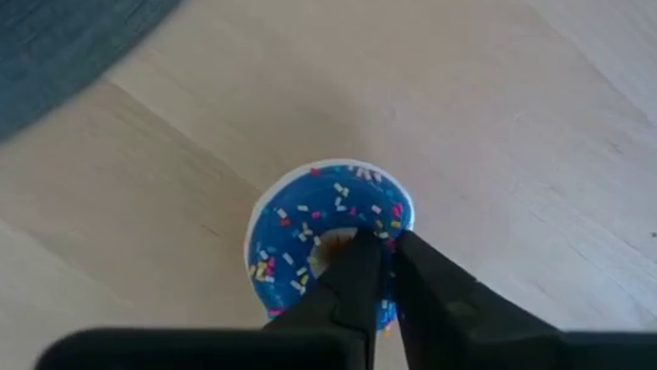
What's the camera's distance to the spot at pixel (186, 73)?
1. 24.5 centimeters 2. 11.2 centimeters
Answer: 2
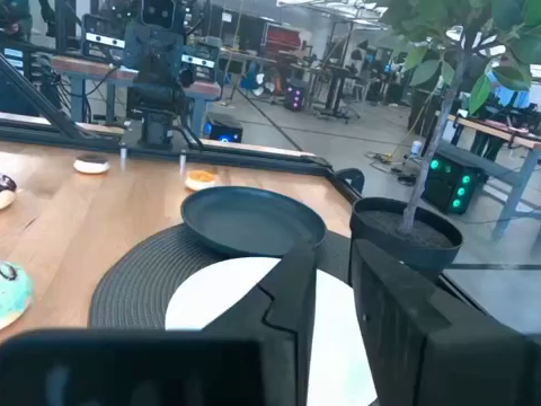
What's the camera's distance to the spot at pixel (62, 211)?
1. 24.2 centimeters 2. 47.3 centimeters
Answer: 2
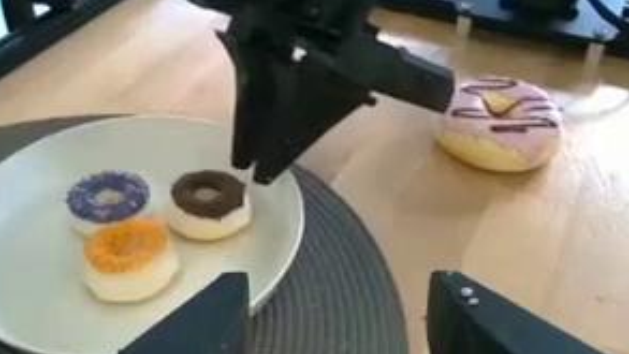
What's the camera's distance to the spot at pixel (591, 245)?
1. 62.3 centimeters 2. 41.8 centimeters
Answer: 2
